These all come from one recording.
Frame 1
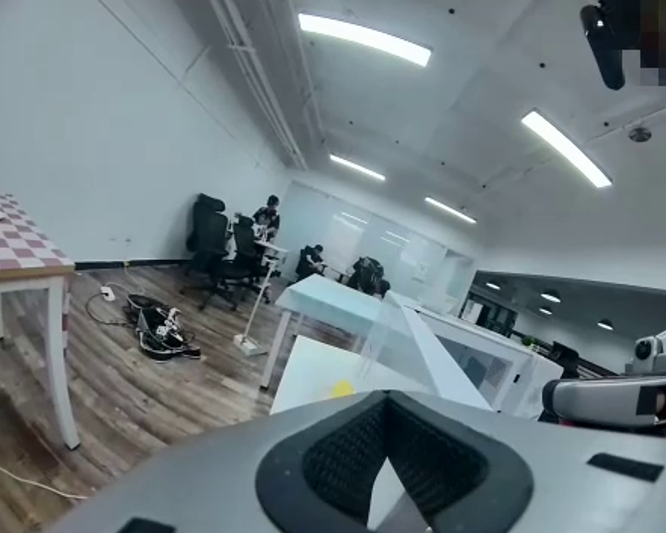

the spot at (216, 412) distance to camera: 114 cm
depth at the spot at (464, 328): 41 cm
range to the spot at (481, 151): 339 cm
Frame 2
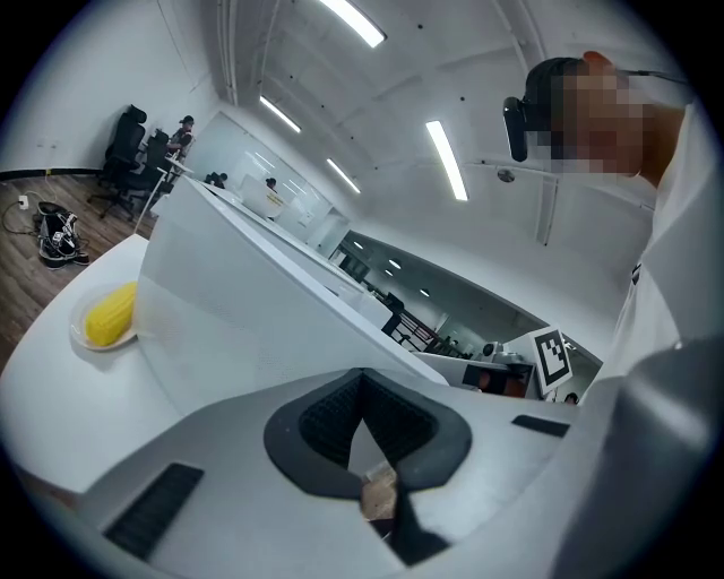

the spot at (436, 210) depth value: 384 cm
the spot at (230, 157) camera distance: 320 cm
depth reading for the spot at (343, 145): 395 cm
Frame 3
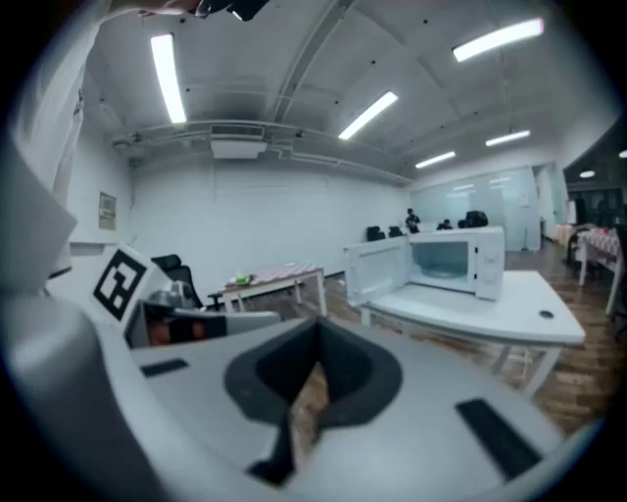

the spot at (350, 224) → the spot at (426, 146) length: 386 cm
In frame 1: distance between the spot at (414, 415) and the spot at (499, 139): 436 cm
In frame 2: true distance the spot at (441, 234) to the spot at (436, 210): 73 cm
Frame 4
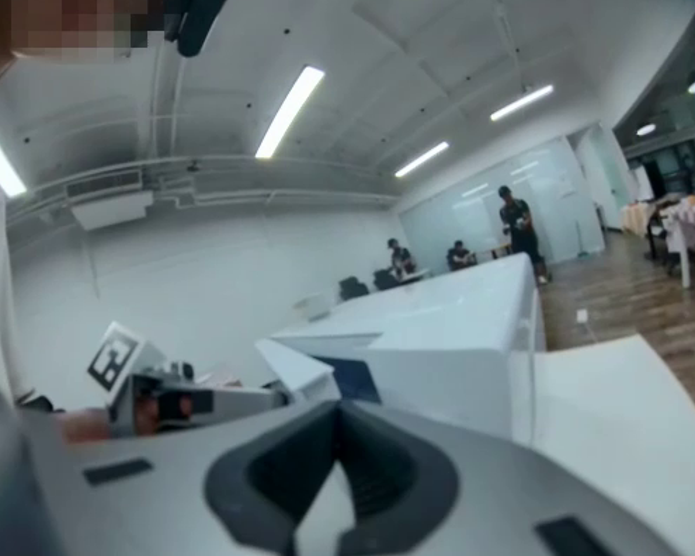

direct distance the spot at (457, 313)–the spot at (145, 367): 27 cm
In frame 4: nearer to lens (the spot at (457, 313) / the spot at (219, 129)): the spot at (457, 313)
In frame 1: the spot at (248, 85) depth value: 309 cm
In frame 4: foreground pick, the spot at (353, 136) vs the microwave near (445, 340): the microwave near (445, 340)
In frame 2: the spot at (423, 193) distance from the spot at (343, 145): 261 cm
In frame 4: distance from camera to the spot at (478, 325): 12 cm
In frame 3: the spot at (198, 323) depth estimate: 10 cm
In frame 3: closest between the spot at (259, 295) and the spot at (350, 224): the spot at (259, 295)
